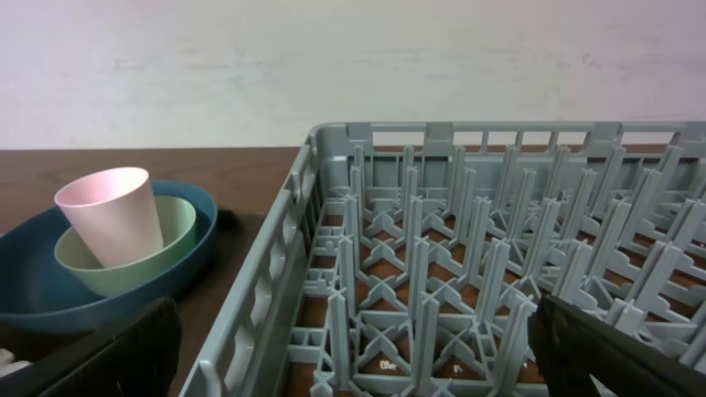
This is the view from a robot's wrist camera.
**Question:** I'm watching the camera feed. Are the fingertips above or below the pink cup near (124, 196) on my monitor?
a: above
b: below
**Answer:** b

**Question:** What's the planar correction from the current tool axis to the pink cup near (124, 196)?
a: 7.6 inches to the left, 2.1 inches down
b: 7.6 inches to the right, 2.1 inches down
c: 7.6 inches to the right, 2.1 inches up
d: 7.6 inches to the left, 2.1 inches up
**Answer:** a

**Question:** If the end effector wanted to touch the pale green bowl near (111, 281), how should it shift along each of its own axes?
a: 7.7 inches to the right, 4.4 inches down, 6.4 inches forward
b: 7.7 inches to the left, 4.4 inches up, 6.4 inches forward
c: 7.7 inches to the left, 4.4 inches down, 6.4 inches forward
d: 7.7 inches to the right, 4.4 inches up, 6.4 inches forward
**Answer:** c

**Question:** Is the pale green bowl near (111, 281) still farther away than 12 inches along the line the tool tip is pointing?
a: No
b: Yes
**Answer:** a

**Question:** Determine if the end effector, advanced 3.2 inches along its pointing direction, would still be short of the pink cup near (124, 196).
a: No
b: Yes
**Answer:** b

